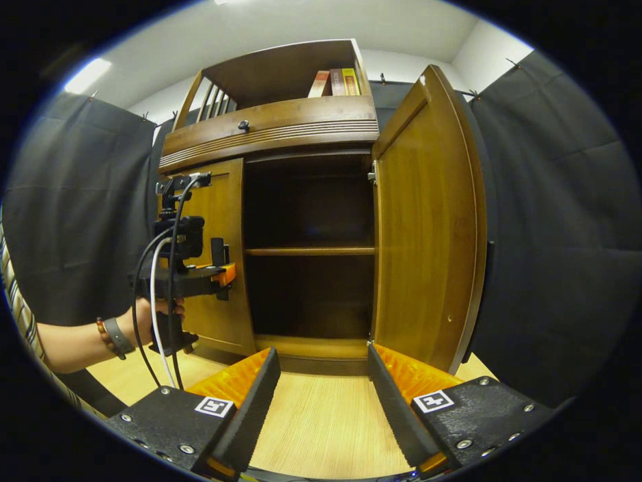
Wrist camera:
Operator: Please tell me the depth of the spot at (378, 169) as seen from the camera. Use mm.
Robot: 352 millimetres.
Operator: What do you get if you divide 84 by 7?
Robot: Dividing 84 by 7 gives 12.
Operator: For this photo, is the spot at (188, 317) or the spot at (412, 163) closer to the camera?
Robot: I'd say the spot at (412, 163).
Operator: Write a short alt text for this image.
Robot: Fisheye view of a wooden cabinet with an open door, seen between the jaws of a gripper.
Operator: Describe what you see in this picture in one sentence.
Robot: A wooden cabinet stands with its right door wide open and its shelves empty, while a person's hand on the left holds a black and orange gripper device and my own gripper's jaws show at the bottom.
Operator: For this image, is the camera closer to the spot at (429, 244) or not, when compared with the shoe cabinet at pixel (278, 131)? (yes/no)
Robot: Yes.
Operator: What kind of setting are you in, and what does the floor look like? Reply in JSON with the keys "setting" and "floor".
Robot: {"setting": "indoor area enclosed by black curtains", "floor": "light wood-look"}
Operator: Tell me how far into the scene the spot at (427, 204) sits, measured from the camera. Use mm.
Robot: Estimated at 181 millimetres.
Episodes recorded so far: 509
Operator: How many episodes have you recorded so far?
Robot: I have recorded 509 episodes so far.
